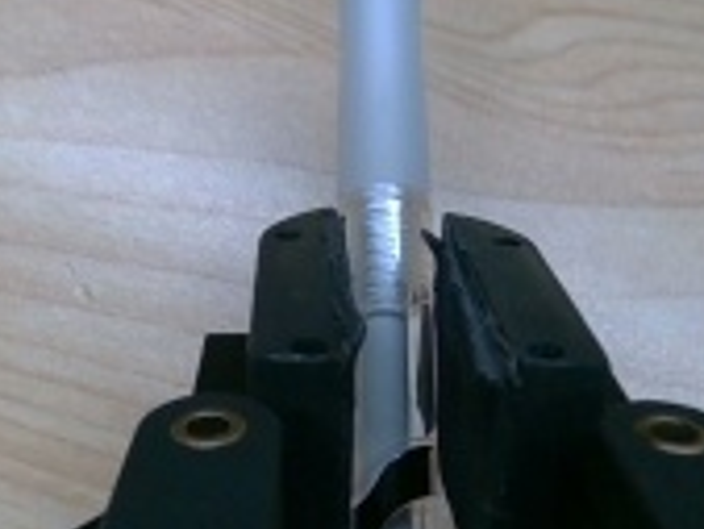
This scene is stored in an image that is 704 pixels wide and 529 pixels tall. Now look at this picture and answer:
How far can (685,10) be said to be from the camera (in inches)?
6.59

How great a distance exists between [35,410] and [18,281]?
21 millimetres

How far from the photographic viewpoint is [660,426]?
0.07 m

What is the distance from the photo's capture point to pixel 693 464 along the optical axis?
0.225ft

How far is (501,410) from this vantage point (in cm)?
7.6

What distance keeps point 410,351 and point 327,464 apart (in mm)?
22

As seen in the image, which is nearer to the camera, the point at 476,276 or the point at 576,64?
the point at 476,276

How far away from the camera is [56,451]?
0.430 ft

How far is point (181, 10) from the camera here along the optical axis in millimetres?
162

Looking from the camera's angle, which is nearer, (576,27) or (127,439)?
(127,439)

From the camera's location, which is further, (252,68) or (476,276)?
(252,68)

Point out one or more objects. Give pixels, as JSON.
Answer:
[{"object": "pen", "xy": [385, 35]}]

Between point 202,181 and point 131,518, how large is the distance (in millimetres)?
94

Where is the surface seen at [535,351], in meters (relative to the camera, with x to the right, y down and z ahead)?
(0.016, 0.007, 0.078)

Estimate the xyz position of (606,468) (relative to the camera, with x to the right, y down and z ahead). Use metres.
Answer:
(0.020, 0.016, 0.072)

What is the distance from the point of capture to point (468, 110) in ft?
0.51

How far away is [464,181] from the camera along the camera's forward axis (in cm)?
15.2
